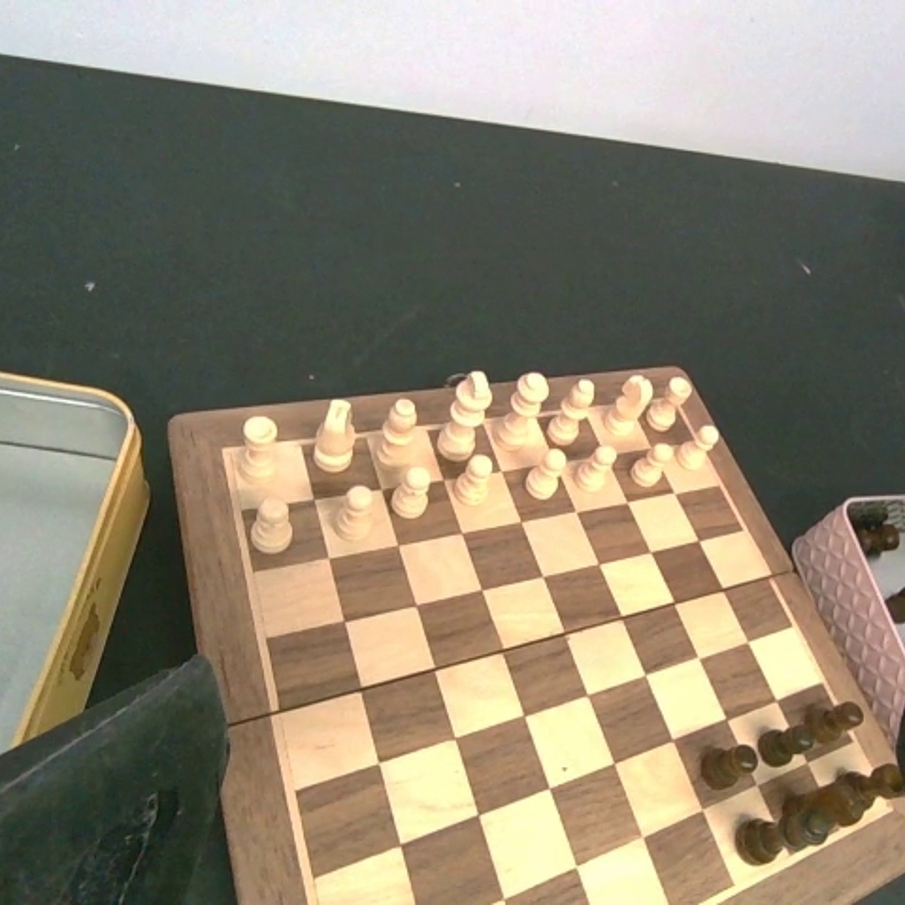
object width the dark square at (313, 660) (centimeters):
3.0
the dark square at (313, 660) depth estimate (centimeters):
29.0
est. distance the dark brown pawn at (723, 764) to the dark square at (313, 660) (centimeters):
17.2
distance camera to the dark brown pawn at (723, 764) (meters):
0.306
